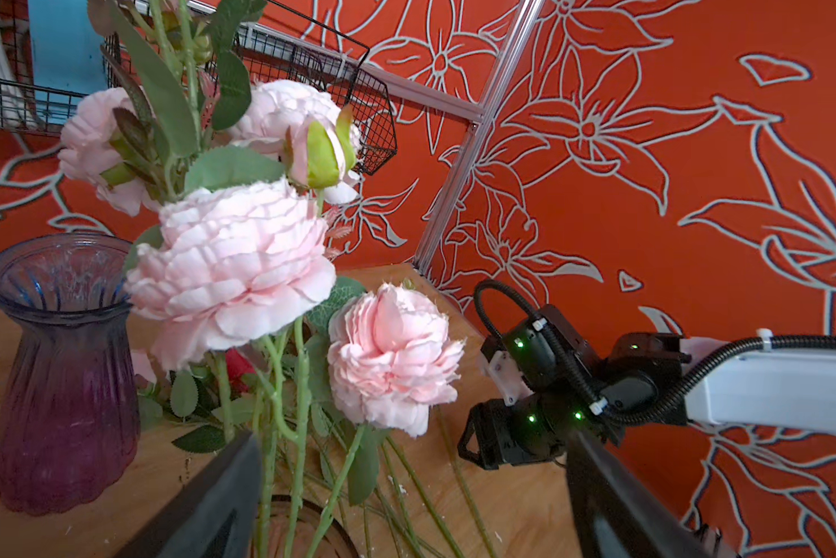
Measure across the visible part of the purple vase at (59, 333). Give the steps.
Real size ≈ 22.8 cm
Endpoints: (56, 235), (66, 509)
Size in the image = √((66 - 56)² + (509 - 235)²) = 274 px
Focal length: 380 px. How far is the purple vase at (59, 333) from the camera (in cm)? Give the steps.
Depth = focal length × real size / size in the image = 380 × 22.8 / 274 = 31.6 cm
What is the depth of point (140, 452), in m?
0.403
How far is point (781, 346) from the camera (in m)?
0.310
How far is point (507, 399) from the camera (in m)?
0.476
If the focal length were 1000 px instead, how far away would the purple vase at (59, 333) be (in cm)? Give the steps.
Depth = focal length × real size / size in the image = 1000 × 22.8 / 274 = 83.2 cm
